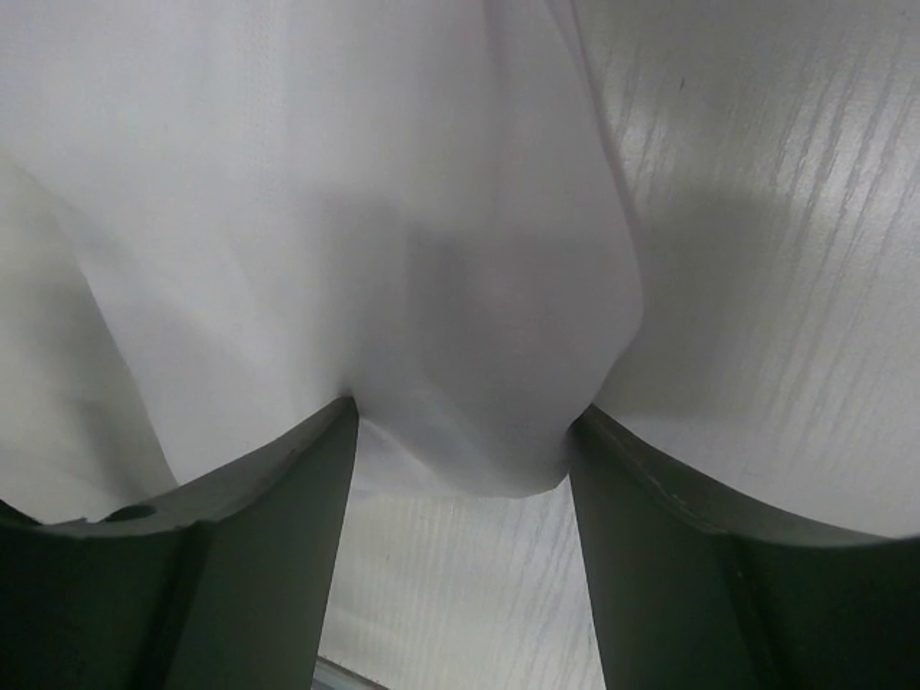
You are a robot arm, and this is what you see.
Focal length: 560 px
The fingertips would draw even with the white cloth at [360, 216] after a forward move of 4 cm.
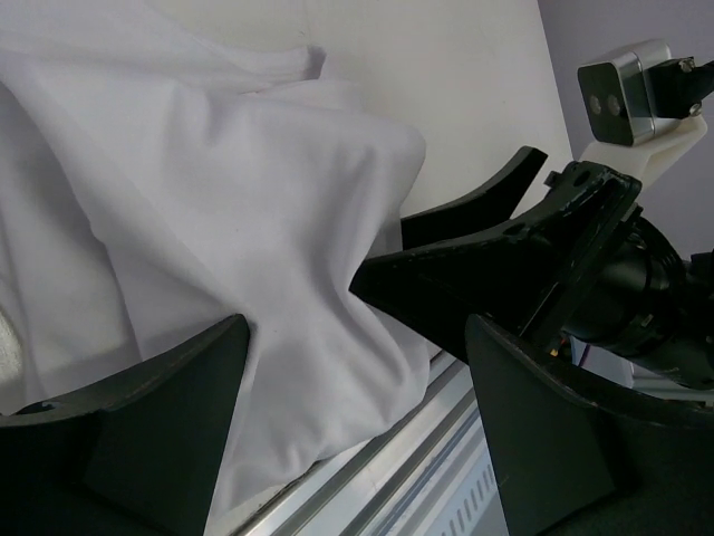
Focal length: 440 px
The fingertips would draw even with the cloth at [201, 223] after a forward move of 4 cm.
